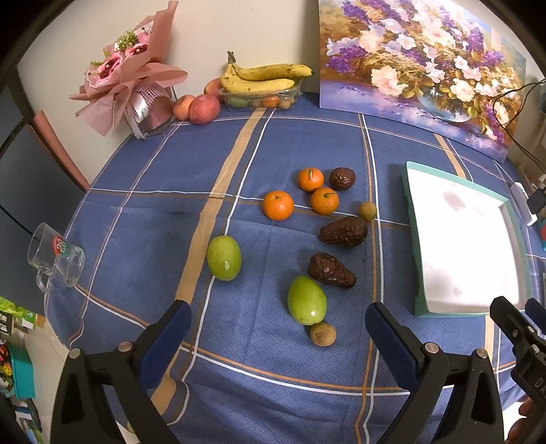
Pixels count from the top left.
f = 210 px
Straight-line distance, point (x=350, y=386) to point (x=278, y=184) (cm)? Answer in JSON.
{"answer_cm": 28.1}
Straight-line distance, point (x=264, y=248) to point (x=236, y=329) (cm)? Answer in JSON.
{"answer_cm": 10.3}
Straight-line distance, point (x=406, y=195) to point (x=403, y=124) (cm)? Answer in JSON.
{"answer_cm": 25.5}
